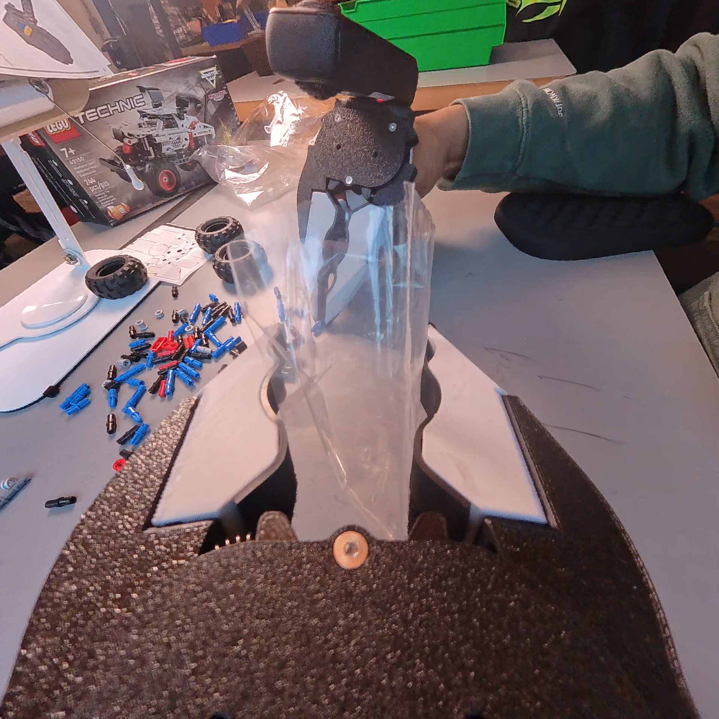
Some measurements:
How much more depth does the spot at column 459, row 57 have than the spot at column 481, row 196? 0.179 meters
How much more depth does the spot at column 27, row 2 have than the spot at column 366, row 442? 0.155 meters
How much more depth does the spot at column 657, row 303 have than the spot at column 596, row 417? 0.051 meters
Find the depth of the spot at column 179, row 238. 0.397 meters
